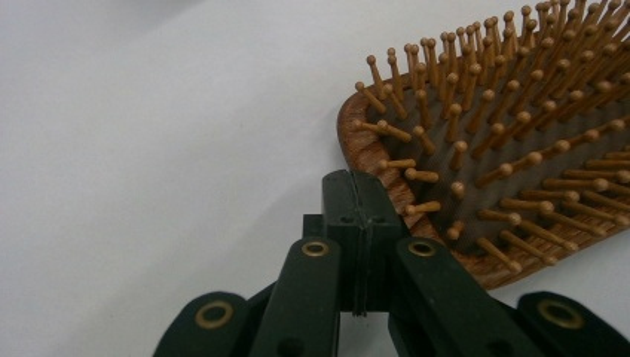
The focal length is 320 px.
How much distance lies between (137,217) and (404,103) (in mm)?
104

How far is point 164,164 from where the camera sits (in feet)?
0.421

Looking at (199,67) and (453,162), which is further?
(199,67)

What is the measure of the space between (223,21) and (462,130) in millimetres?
138

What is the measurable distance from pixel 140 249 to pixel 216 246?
26mm

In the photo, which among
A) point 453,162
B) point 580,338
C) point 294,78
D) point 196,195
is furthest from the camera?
point 294,78

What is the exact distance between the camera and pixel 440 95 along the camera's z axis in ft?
0.338

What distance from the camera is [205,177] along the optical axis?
12.5cm

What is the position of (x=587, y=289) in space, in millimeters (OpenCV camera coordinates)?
(86, 35, 101)

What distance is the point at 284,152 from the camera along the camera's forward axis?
0.130 meters

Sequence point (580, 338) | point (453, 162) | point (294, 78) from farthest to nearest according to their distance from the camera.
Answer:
point (294, 78)
point (453, 162)
point (580, 338)

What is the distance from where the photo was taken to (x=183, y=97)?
146 millimetres

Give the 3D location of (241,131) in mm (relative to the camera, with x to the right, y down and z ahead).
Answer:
(-31, -20, 135)

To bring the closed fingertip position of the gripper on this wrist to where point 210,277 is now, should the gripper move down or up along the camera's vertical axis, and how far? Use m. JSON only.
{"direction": "down", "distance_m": 0.025}

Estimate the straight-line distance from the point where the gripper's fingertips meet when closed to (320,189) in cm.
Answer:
1.1

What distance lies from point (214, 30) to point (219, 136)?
70 mm

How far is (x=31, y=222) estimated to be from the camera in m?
0.117

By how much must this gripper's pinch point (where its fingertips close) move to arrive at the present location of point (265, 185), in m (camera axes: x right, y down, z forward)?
(-0.029, -0.005, 0.009)

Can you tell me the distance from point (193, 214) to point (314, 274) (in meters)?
0.071

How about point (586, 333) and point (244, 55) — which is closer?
point (586, 333)

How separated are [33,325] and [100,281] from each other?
0.021 meters

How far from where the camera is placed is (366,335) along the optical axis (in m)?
0.096

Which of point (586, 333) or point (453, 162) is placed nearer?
point (586, 333)

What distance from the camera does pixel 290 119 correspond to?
13.8 cm

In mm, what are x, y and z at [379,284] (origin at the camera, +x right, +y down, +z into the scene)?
(15, 24, 74)

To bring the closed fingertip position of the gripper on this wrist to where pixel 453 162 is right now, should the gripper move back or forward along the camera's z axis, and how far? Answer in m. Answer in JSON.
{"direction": "back", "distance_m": 0.021}

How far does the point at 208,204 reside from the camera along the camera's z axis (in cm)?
11.9
